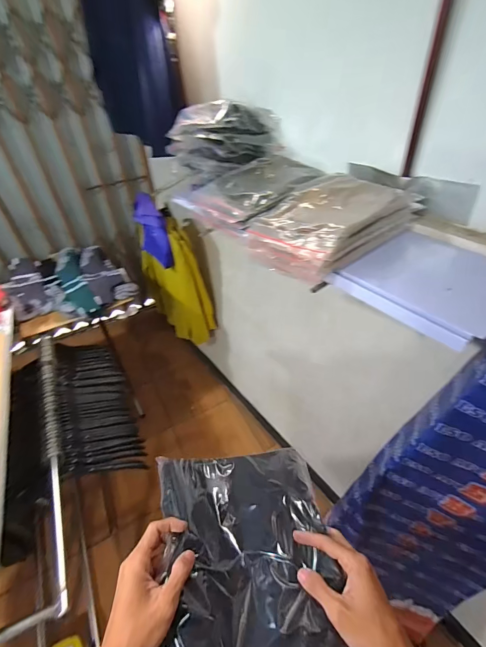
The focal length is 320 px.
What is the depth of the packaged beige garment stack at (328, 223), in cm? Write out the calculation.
Opposite edges: (272, 268), (397, 188)
True size ≈ 39.9 cm
Size in pixels = sqrt((397 - 272)^2 + (268 - 188)^2) = 148 px
Depth = focal length * true size / size in pixels = 320 * 39.9 / 148 = 86.3 cm
